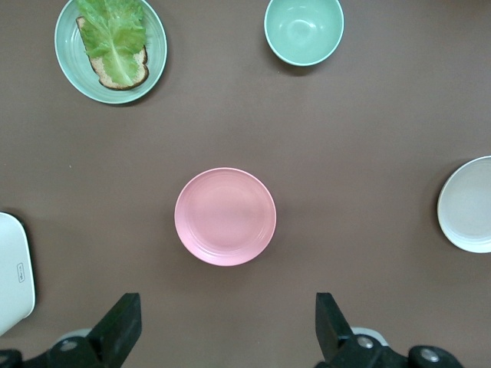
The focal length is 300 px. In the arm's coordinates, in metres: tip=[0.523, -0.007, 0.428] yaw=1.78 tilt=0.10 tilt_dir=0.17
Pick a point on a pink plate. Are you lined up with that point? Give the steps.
Pink plate: pixel (225, 212)
Spot straight below the gripper: (243, 178)
Offset right in the picture ≈ -0.038 m
Offset up in the picture ≈ -0.071 m
Picture right, in the arm's axes = (cos(yaw), sin(yaw)) = (cos(1.78), sin(1.78)) = (-0.208, 0.978)
Picture up, in the arm's axes = (-sin(yaw), cos(yaw)) = (-0.978, -0.208)
Move = offset right * picture right + offset up * picture up = -0.038 * (-0.208, 0.978) + (-0.071) * (-0.978, -0.208) = (0.077, -0.022) m
Target = tip + move = (0.523, -0.007) + (0.077, -0.022) = (0.600, -0.029) m
Length of the move = sqrt(0.077^2 + (-0.022)^2) = 0.080 m
Lined up (within 0.02 m)? 0.080 >= 0.02, so no
